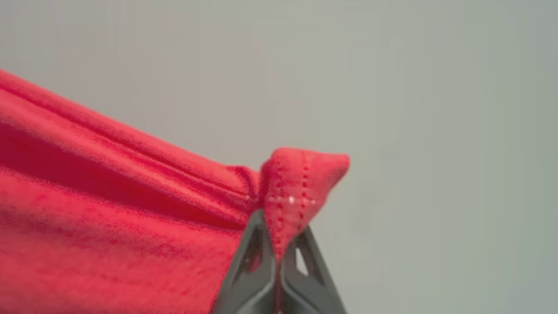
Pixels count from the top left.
camera to the spot at column 439, row 248 longer than camera to the spot at column 552, row 254?
1) Yes
2) No

1)

What's the spatial distance between the spot at column 496, row 172 and the spot at column 539, row 132?

3.3 centimeters.

Distance between the spot at column 439, row 248 and the spot at column 307, row 108 please
1) 8.5 centimeters
2) 14.9 centimeters

2)

Check whether the distance from the camera to the spot at column 307, row 108 exceeds 15 centimeters.
1) Yes
2) No

1)

how far away is the spot at column 539, row 132 from the camera in this shot
1) 62.6 centimeters
2) 22.1 centimeters
3) 37.2 centimeters

2)

Less than 10 centimeters between the lens and the spot at column 408, row 97?
1) No
2) Yes

1)

Between the spot at column 516, row 22 and the spot at column 408, row 97, what's the distance?
1) 3.0 centimeters
2) 6.4 centimeters

2)

